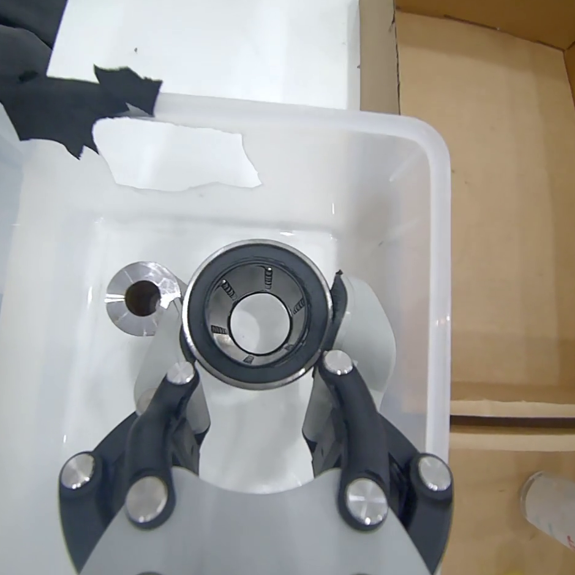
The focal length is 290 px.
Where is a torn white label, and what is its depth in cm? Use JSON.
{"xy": [147, 154], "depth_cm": 13.7}
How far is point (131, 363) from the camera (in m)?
0.191
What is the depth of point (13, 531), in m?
0.169
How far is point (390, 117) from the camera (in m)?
0.112
